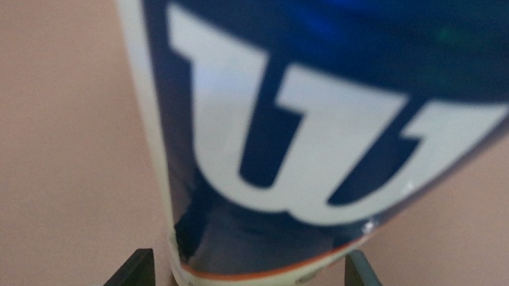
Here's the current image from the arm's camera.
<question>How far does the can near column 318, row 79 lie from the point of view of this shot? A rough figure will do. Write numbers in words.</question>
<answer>eleven centimetres</answer>
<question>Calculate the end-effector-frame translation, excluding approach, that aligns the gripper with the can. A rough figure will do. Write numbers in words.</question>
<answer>right three centimetres; up nine centimetres</answer>
